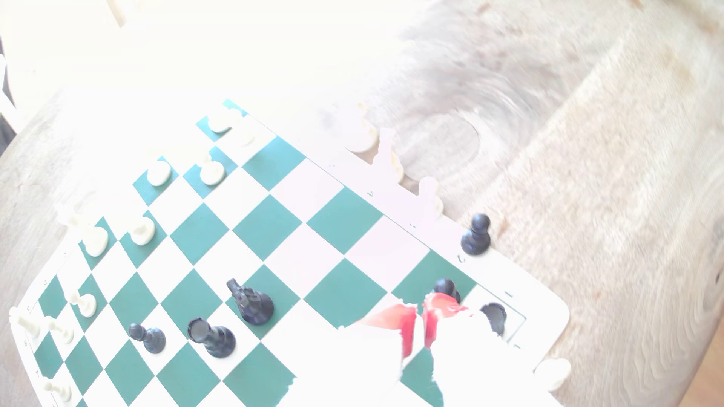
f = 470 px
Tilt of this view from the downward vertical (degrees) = 28
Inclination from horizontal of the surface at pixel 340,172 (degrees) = 1
